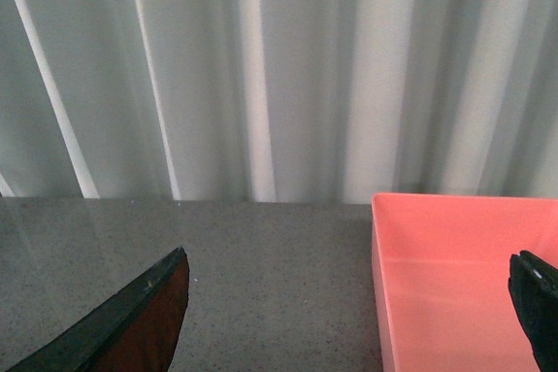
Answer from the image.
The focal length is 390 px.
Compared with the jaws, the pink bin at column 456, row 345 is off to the right.
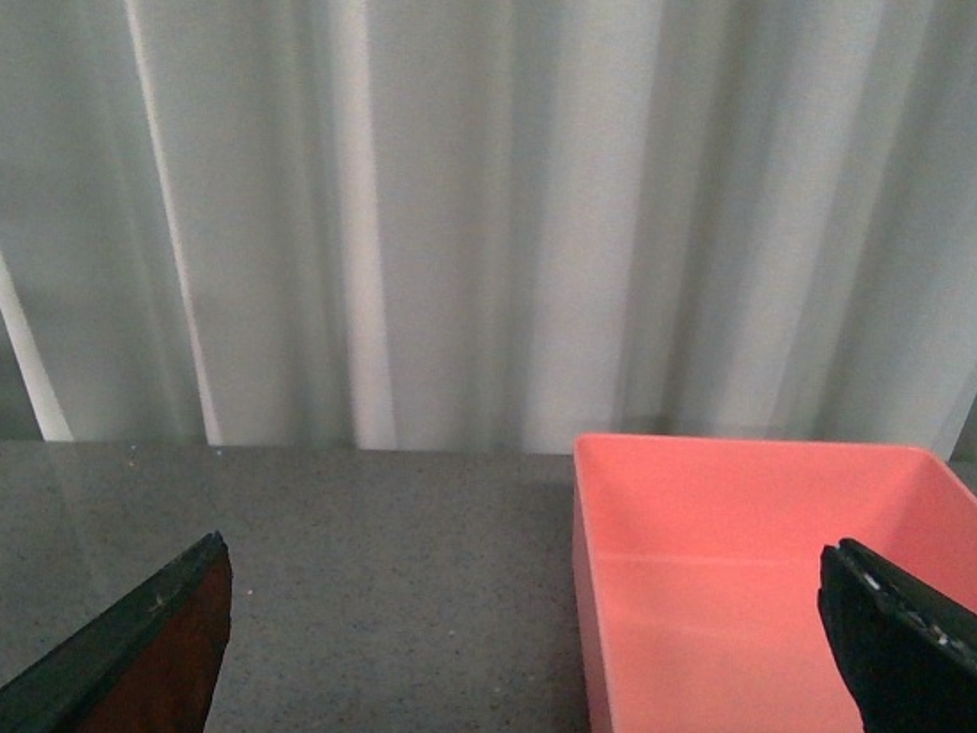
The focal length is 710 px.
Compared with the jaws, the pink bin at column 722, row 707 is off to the right.
